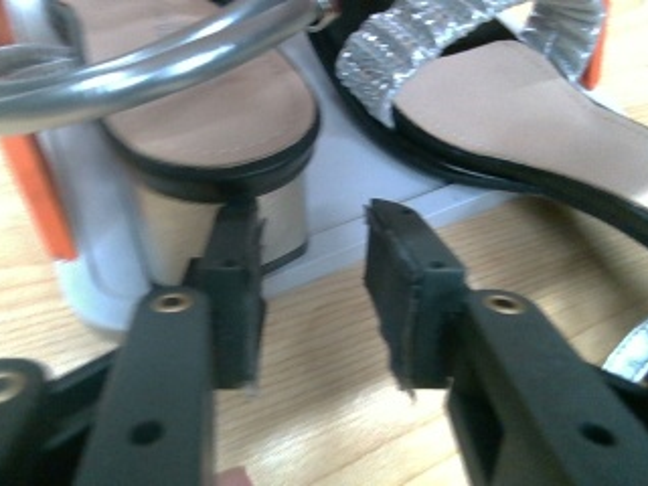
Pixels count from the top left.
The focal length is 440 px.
the spot at x=55, y=225/the silver-strapped block-heel sandal at x=201, y=122 closer to camera: silver-strapped block-heel sandal at x=201, y=122
the spot at x=55, y=225 distance from the silver-strapped block-heel sandal at x=201, y=122 (meters): 0.060
depth reading for the spot at x=610, y=79 (meters): 0.245
the spot at x=239, y=454 depth (from camera) (meters): 0.118
d_depth(the spot at x=594, y=169, the spot at x=136, y=98) (meters): 0.082
measured depth of the spot at x=213, y=128 (meters): 0.095
the spot at x=446, y=296 distance from viewpoint (meters): 0.080
